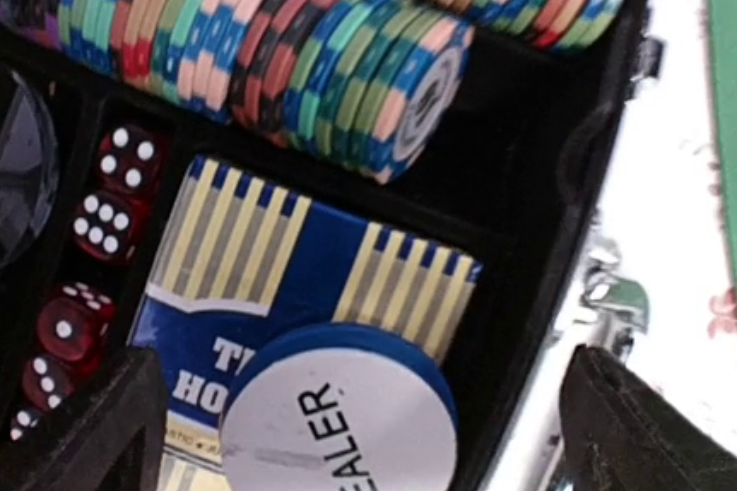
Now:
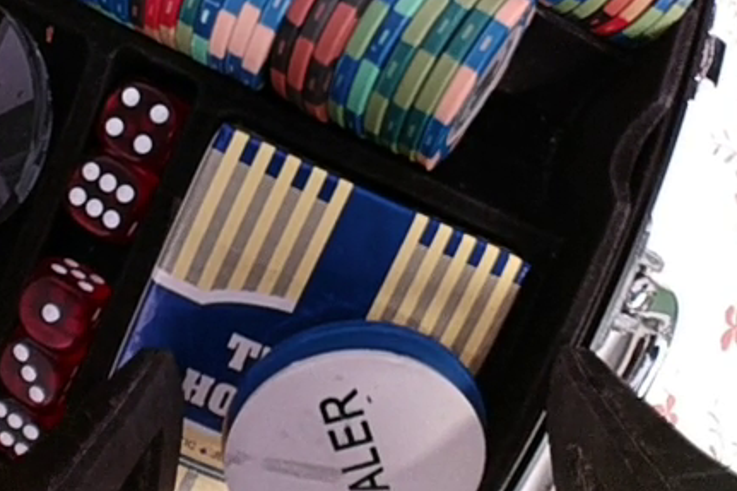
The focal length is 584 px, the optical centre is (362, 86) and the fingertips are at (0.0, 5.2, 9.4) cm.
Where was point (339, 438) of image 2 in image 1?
[318, 428]
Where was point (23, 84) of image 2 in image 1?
[31, 133]
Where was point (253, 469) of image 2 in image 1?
[246, 460]
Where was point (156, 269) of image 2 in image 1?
[148, 284]
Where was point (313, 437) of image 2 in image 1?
[295, 428]
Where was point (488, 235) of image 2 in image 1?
[440, 239]
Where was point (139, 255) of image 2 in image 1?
[136, 275]
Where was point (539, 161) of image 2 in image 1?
[497, 169]
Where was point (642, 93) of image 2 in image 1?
[584, 98]
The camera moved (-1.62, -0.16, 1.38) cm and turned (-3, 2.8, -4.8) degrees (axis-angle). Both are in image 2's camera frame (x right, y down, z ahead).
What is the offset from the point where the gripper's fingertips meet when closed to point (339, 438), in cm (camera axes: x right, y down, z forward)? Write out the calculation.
Match in image 1: (318, 428)
Lens distortion: too large to triangulate
Depth by eye: about 8.8 cm
Right of the camera: about -0.4 cm
Down from the camera: about 6.1 cm
From the fingertips = (right, down, depth) - fingertips = (-0.4, 6.1, 8.8) - (0.0, 5.2, 9.4) = (-0.4, 0.9, -0.6) cm
Between the fingers? yes
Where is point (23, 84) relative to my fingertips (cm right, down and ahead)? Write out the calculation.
Match in image 1: (31, 133)
Lens distortion: too large to triangulate
Depth by eye: about 11.3 cm
Right of the camera: about -7.4 cm
Down from the camera: about 0.0 cm
From the fingertips = (right, down, depth) - fingertips = (-7.4, 0.0, 11.3) - (0.0, 5.2, 9.4) = (-7.4, -5.2, 1.9) cm
Between the fingers? no
